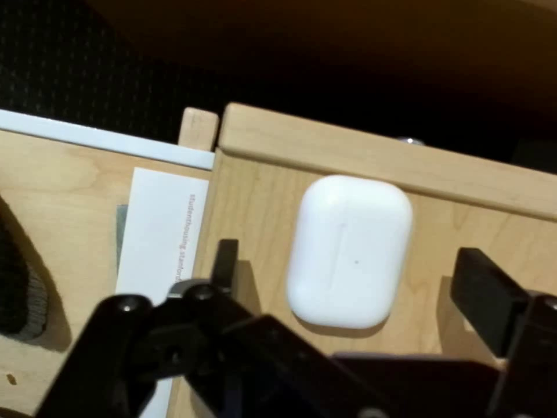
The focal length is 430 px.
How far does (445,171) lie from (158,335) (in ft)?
0.440

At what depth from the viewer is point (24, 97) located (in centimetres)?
82.3

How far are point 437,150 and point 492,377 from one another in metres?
0.111

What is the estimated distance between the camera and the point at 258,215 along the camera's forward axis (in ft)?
0.564

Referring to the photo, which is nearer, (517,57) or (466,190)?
(466,190)

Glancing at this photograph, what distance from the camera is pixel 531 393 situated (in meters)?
0.076

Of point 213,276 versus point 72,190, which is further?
point 72,190

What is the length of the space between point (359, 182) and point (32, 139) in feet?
0.500

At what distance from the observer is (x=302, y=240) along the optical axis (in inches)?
6.76

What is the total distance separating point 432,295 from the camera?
0.189 m

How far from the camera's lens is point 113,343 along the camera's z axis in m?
0.093

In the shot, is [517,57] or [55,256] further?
[517,57]

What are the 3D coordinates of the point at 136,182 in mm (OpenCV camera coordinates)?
(-69, -13, 206)

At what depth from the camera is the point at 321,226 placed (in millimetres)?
169

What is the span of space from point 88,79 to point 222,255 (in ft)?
2.694

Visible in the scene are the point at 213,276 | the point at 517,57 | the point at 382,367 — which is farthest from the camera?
the point at 517,57

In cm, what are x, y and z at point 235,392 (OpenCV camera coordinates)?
(-1.0, 4.2, 9.7)

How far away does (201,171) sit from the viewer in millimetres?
214

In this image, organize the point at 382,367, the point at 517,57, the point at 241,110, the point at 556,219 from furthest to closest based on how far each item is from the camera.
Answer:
the point at 517,57 > the point at 556,219 > the point at 241,110 > the point at 382,367

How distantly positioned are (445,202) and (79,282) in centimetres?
18.1

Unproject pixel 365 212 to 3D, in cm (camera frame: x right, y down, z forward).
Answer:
(3.4, 0.1, 16.9)

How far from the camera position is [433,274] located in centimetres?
18.6

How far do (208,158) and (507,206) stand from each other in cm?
14.0
